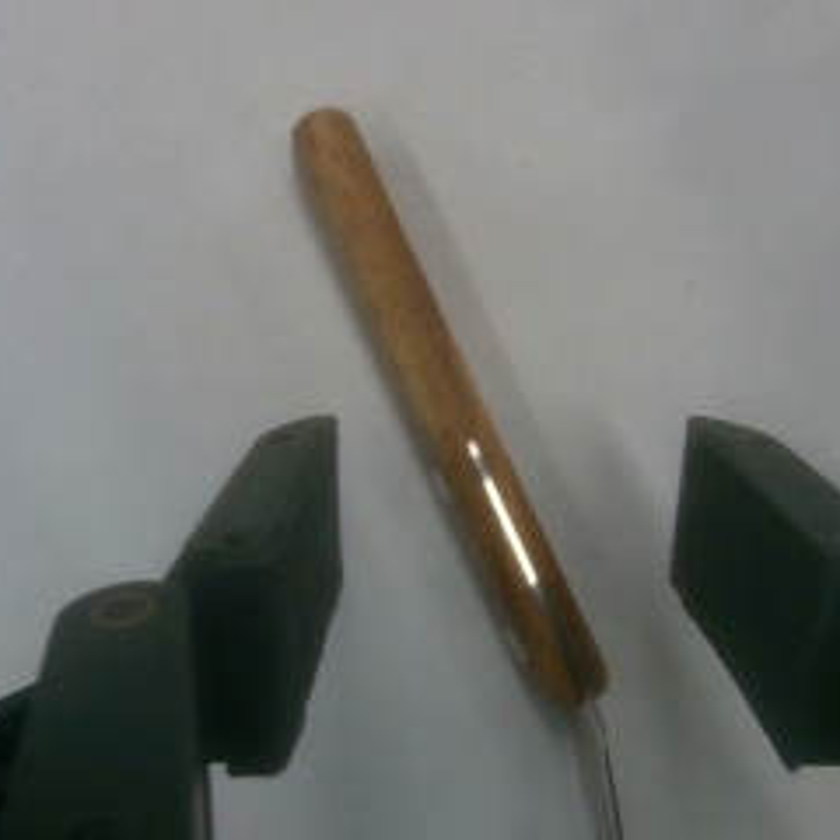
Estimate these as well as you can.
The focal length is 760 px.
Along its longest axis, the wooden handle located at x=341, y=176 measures 97 mm.
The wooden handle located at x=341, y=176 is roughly 10 mm across.
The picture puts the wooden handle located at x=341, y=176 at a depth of 117 mm.
